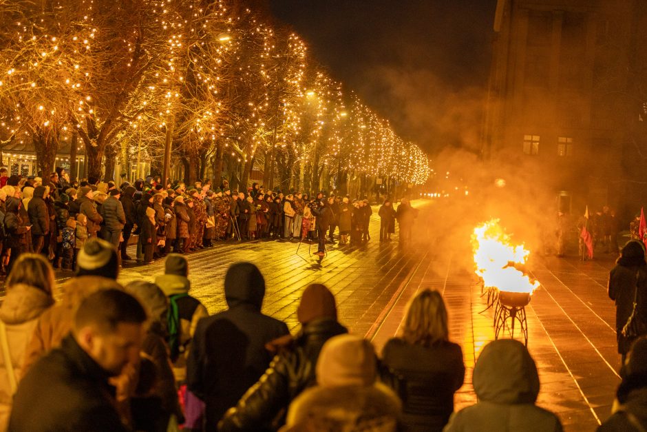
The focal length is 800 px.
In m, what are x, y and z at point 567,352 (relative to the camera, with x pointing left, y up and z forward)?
(-3.30, -1.84, 10.84)

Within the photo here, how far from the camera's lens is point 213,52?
29.8 m

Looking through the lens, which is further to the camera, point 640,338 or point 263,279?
point 263,279

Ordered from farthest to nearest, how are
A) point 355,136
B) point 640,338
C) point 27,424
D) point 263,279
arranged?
point 355,136, point 263,279, point 640,338, point 27,424

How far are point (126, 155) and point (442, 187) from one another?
2919cm

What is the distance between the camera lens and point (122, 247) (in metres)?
20.2

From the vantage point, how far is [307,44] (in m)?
47.9

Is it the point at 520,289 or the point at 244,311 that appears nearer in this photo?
the point at 244,311

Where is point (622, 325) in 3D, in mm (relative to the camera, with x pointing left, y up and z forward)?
(-3395, -1243, 9094)

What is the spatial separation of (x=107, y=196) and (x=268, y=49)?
2417 centimetres

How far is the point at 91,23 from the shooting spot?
20.5m

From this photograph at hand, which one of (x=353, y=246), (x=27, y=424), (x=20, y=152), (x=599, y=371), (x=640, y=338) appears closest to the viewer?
(x=27, y=424)

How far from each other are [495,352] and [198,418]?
7.16 ft

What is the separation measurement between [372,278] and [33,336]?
1575 cm

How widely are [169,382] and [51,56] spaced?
49.6 ft

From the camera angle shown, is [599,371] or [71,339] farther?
[599,371]

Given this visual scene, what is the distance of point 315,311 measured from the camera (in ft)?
14.7

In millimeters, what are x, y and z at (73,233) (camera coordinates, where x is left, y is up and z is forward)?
(5485, -378, 17609)

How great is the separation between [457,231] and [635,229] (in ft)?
35.7

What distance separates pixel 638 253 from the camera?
917 cm

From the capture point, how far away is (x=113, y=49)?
23938 millimetres

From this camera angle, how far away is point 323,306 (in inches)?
176

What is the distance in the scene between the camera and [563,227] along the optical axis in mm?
27547
